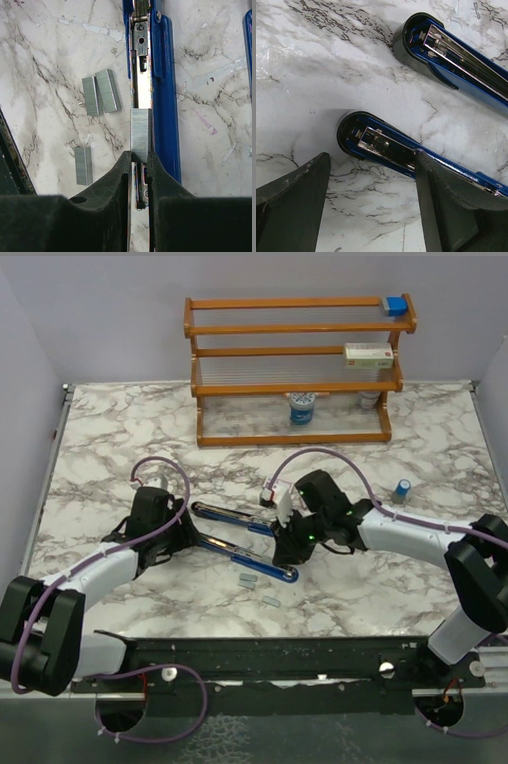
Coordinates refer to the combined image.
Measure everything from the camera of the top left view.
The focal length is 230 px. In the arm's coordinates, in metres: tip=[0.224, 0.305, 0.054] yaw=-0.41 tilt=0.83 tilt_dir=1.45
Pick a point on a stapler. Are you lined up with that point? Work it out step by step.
Stapler: pixel (165, 78)
Going straight down, the gripper lands at: (160, 145)
Error right in the picture ≈ 0.008 m
Error up in the picture ≈ 0.052 m
Picture right, in the arm's axes = (cos(yaw), sin(yaw)) = (cos(-0.41), sin(-0.41)) = (0.917, -0.399)
Picture up, in the arm's axes = (-sin(yaw), cos(yaw)) = (0.399, 0.917)
Move = error right · picture right + error up · picture up = 0.008 · (0.917, -0.399) + 0.052 · (0.399, 0.917) = (0.028, 0.044) m
Target = tip + move = (0.224, 0.305) + (0.028, 0.044) = (0.252, 0.349) m
Length of the move = √(0.028² + 0.044²) = 0.052 m
Lined up (within 0.02 m)? 0.052 ≥ 0.02, so no
